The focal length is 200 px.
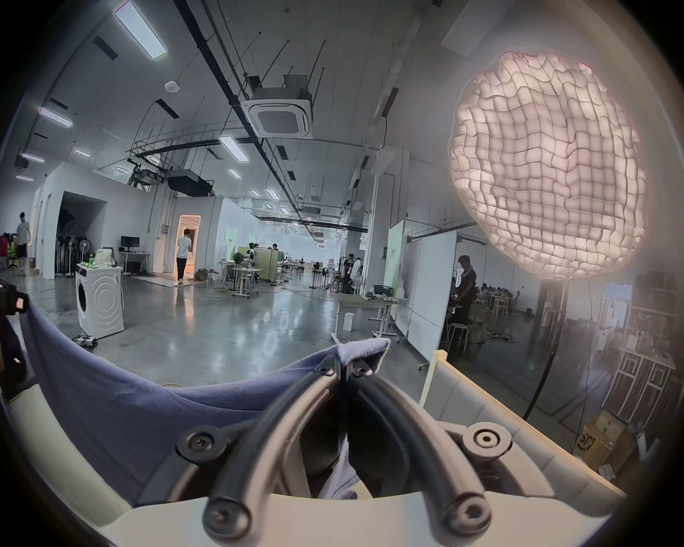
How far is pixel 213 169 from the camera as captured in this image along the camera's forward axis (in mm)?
5640

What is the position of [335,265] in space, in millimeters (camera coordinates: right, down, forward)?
(-220, -266, 6952)

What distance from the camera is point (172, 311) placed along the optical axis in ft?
9.646

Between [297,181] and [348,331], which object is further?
[297,181]

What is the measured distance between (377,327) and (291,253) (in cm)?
414.2

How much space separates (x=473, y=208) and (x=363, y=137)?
18.217 feet

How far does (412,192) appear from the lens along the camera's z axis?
5.999 m

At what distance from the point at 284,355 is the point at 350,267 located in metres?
4.526

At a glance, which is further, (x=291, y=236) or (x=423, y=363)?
(x=291, y=236)

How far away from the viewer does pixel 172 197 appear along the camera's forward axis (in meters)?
5.319

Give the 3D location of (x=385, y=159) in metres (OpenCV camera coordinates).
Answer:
(0.974, -2.541, 3.994)

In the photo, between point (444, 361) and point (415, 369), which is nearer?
point (444, 361)

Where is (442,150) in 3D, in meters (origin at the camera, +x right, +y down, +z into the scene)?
(2.941, -3.581, 4.726)

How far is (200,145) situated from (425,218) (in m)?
6.868

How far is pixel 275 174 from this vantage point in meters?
5.607

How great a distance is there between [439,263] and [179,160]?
314.41 inches

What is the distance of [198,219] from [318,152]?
477.3cm

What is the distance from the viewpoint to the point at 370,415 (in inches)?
2.60

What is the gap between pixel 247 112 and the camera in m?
2.195

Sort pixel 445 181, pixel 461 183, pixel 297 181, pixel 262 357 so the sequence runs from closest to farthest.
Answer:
pixel 461 183 < pixel 262 357 < pixel 445 181 < pixel 297 181

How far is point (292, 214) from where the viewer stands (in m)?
7.138

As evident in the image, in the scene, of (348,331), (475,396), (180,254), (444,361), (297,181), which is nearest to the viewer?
(475,396)

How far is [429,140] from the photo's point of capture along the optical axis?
4.465m
